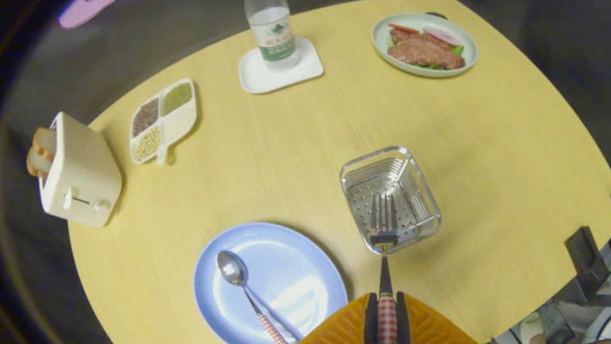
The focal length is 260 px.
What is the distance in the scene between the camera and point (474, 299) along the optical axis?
241 millimetres

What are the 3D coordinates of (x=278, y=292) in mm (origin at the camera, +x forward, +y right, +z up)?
(294, -44, -165)

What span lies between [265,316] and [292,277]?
7.3 cm

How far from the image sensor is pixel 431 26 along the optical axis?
1.402ft

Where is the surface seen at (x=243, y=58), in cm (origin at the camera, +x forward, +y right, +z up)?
(46.9, -13.9, 25.0)

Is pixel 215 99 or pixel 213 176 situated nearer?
pixel 213 176

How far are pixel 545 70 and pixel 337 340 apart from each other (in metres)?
1.034

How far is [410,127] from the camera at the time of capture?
35.5cm

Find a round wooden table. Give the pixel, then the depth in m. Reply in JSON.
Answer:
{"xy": [500, 133], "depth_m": 0.322}

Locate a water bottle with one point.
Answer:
(271, 21)

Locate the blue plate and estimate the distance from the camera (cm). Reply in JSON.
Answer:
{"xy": [306, 272], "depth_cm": 29.5}

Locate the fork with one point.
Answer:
(383,223)

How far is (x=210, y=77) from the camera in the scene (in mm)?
469

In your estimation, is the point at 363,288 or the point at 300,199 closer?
the point at 363,288

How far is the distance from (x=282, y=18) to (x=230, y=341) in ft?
1.647

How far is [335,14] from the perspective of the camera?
50.3 centimetres

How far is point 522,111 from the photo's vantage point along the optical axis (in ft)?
1.081

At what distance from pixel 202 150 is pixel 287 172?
155 millimetres

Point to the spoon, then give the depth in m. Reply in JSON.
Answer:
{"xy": [232, 266], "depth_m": 0.310}

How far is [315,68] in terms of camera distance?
42.7 cm

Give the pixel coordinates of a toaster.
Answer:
[80,172]

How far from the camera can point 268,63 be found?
1.371ft
